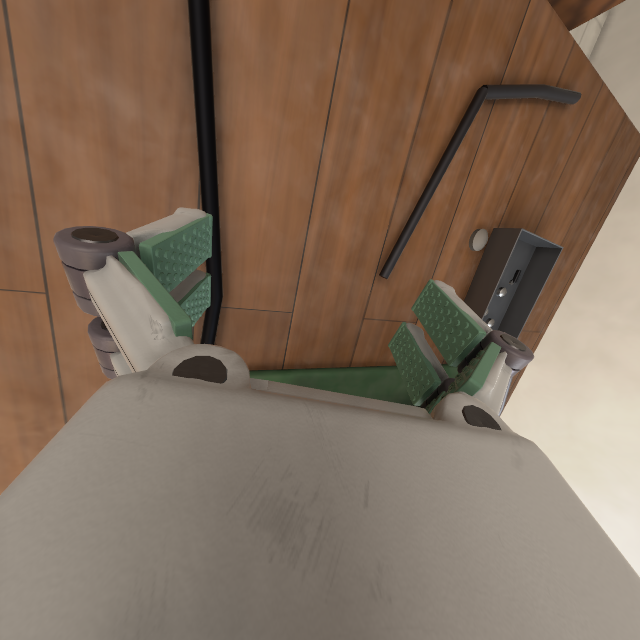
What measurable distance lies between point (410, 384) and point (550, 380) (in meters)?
1.987

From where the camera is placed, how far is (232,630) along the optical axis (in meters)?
0.019

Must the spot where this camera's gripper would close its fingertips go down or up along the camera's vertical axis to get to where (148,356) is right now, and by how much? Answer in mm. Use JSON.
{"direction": "down", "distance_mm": 23}

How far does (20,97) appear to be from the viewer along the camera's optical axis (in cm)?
18.3

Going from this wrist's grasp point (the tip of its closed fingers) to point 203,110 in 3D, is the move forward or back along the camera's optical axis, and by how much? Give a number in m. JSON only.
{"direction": "forward", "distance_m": 0.087}

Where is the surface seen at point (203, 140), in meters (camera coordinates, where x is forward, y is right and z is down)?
(0.222, -0.113, -0.174)

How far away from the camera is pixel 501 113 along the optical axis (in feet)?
1.190

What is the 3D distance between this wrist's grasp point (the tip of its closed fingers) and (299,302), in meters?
0.216

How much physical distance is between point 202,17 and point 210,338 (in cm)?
30.0

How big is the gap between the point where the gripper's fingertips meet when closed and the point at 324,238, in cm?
21.8

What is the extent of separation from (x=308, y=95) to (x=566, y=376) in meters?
1.991

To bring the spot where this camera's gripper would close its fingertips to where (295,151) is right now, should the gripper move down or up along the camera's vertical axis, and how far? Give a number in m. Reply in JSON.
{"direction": "up", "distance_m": 0.184}

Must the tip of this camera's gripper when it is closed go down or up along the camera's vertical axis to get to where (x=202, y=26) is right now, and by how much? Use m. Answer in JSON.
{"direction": "up", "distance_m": 0.236}

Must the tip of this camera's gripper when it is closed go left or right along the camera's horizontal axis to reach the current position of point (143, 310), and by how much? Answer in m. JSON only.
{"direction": "left", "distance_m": 0.036}

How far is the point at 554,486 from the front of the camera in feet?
0.126

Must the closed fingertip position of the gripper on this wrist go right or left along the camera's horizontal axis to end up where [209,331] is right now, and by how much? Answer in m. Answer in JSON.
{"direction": "left", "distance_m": 0.137}

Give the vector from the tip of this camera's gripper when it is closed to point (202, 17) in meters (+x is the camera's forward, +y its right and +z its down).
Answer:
(0.066, -0.098, -0.241)

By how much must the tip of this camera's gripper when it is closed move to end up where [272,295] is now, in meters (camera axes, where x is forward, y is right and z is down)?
(0.194, -0.065, -0.019)

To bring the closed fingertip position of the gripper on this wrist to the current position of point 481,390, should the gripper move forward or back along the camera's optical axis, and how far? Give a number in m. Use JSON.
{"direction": "back", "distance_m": 0.066}

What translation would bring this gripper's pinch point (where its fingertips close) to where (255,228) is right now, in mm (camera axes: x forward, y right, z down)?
(155, -78, -98)
